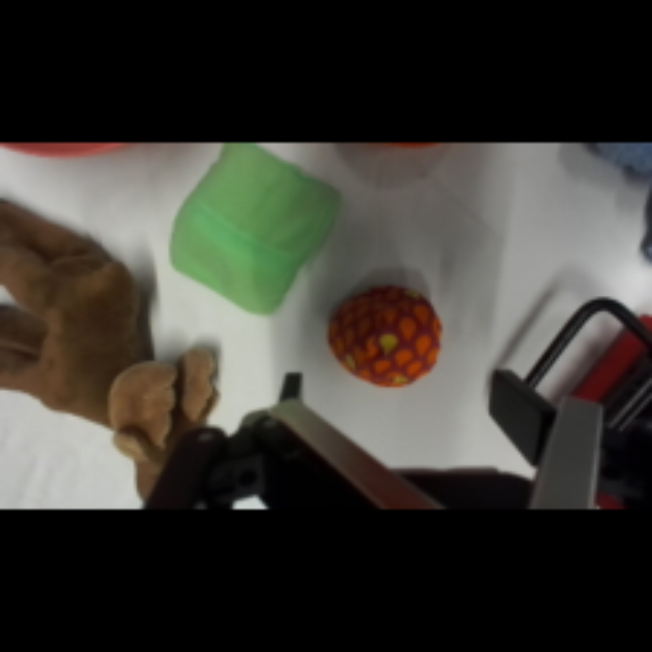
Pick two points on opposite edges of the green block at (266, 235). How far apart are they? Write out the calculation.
Physical span ≈ 7.4 cm
Edge pixels: (192, 193), (308, 259)
Span in the image = √((308 - 192)² + (259 - 193)²) = 133 px
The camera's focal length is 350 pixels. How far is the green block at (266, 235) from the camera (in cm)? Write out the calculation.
Depth = focal length · physical span / span in the image = 350 · 7.4 / 133 = 19.5 cm
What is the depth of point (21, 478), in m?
0.314
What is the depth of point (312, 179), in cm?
23.0
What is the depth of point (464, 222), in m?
0.242
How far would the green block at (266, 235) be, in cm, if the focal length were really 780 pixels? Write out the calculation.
Depth = focal length · physical span / span in the image = 780 · 7.4 / 133 = 43.4 cm
